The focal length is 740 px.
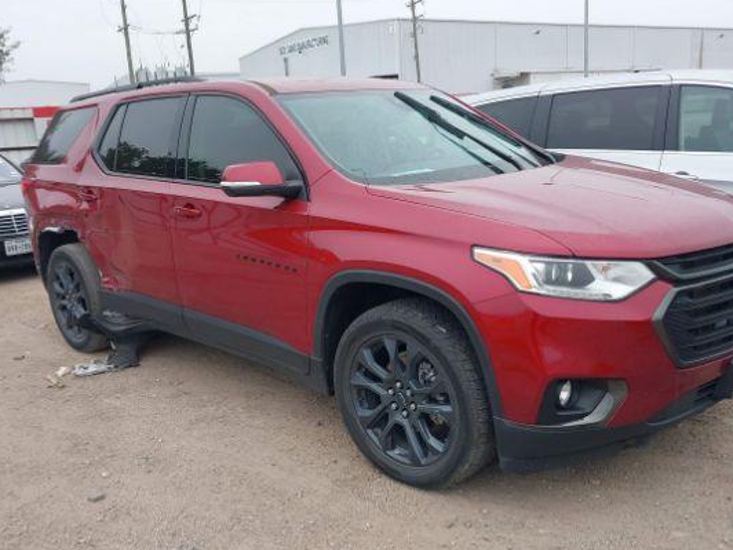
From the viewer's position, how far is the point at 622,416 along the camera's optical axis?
270 centimetres

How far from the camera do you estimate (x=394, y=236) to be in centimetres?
300

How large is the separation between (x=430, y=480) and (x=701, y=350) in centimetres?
120

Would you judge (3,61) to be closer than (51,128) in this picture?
No

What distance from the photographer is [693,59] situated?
6292 cm

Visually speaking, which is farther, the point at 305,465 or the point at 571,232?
the point at 305,465

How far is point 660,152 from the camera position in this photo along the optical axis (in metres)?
5.46

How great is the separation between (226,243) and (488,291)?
61.6 inches

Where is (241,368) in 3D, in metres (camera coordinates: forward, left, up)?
(4.81, 0.81, -0.61)

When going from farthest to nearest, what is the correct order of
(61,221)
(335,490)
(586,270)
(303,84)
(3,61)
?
1. (3,61)
2. (61,221)
3. (303,84)
4. (335,490)
5. (586,270)

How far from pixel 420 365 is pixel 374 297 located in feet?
1.42

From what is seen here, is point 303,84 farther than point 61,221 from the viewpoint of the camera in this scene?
No

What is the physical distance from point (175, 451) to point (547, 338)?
2064 mm

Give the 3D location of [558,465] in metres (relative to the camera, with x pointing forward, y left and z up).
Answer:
(2.83, -0.74, -0.73)

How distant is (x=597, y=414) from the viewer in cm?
270

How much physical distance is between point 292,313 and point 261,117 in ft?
3.30

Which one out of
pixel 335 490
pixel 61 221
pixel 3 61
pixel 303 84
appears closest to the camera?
pixel 335 490

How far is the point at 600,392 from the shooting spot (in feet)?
8.86

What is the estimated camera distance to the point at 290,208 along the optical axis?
341 cm

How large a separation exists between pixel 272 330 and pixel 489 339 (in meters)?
1.30

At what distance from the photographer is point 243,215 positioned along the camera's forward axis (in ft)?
11.9

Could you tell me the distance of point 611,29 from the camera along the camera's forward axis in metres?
59.4

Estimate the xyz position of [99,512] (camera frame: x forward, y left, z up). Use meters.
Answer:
(3.18, 1.15, -1.03)
